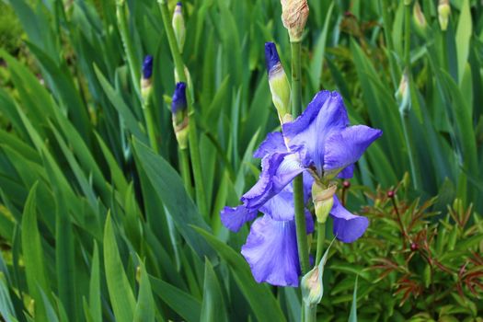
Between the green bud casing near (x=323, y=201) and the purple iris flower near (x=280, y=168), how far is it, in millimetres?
Around 44 millimetres.
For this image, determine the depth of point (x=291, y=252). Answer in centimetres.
Looks like 87.8 centimetres.
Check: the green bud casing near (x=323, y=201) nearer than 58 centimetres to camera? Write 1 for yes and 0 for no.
0
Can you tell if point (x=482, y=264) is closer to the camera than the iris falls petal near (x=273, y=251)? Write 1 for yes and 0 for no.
0
